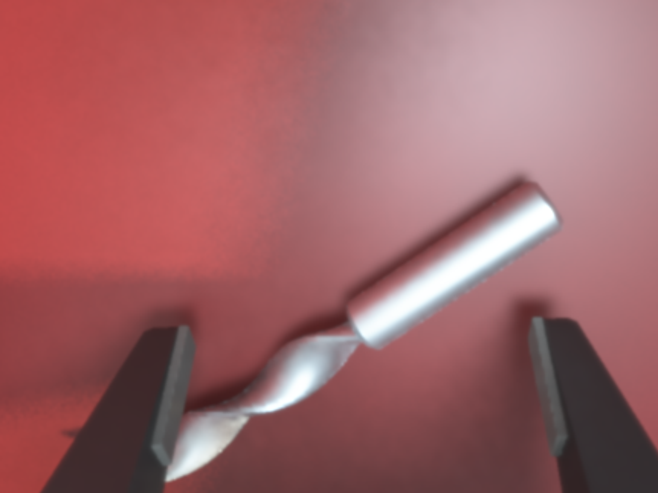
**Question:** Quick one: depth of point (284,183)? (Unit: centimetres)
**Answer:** Roughly 12.0 cm

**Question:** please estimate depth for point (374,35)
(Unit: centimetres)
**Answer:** Roughly 11.1 cm

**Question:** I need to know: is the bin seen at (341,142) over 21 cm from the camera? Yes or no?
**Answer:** No

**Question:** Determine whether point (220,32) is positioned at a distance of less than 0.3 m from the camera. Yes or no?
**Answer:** Yes

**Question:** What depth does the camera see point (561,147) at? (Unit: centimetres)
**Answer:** Roughly 11.5 cm

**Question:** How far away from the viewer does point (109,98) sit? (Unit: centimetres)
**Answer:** Roughly 11.8 cm

